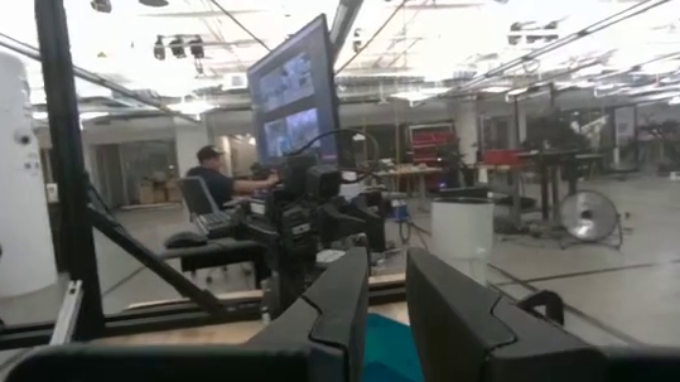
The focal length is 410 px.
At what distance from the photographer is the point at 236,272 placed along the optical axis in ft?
3.795

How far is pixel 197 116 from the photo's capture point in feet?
14.168

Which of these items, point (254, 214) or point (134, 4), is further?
point (134, 4)

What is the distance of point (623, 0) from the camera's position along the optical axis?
3.776 metres

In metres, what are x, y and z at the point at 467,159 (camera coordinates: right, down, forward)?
(1.313, -0.323, 4.196)

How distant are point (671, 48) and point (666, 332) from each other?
9.891 feet

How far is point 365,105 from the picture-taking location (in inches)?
165.71

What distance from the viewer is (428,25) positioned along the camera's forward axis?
4.056 metres

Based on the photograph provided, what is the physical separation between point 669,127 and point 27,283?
612.0cm

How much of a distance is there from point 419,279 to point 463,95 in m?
4.357

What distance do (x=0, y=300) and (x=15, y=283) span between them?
0.165 meters

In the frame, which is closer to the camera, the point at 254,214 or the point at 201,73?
the point at 254,214

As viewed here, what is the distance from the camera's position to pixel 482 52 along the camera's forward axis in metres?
4.081

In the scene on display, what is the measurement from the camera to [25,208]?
359.9 centimetres

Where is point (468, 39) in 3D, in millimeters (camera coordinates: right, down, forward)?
(1286, -1510, 4061)

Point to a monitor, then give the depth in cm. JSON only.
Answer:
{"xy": [290, 82], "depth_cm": 130.3}

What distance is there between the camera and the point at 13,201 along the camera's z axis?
138.86 inches

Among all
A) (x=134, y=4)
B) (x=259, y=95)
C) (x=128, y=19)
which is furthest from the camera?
(x=128, y=19)
